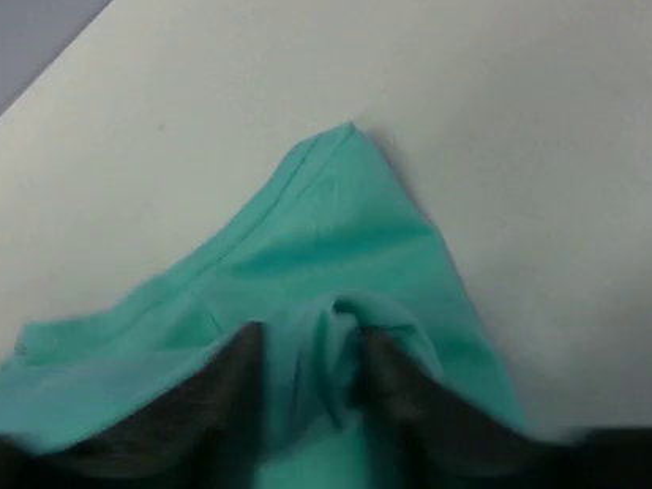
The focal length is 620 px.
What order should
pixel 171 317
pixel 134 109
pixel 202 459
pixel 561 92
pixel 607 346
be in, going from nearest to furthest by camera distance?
pixel 202 459, pixel 607 346, pixel 561 92, pixel 171 317, pixel 134 109

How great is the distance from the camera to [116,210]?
1.017 feet

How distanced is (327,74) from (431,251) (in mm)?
96

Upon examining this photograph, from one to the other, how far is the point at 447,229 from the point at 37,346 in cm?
20.3

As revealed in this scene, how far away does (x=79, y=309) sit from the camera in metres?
0.306

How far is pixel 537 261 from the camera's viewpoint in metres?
0.227

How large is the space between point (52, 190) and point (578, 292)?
0.265 m

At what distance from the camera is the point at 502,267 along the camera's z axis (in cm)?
23.2

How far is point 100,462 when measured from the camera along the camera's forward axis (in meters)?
0.065

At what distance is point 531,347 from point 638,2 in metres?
0.134

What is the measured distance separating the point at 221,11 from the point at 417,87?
11.5 centimetres

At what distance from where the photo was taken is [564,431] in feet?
0.698

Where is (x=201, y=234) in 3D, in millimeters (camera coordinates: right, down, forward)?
(-58, -5, 287)

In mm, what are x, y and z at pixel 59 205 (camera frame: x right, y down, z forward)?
(-142, -21, 327)

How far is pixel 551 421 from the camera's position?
8.46 inches

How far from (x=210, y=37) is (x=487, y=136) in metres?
0.150

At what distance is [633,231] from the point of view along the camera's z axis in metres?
0.217

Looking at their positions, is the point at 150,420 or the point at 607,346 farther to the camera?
the point at 607,346

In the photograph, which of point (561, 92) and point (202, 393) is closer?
point (202, 393)

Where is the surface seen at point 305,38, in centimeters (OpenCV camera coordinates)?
(-0.9, -9.5, 28.6)

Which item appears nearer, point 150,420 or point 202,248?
point 150,420

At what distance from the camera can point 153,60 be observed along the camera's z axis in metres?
0.320

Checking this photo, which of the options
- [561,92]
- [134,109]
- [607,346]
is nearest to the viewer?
[607,346]
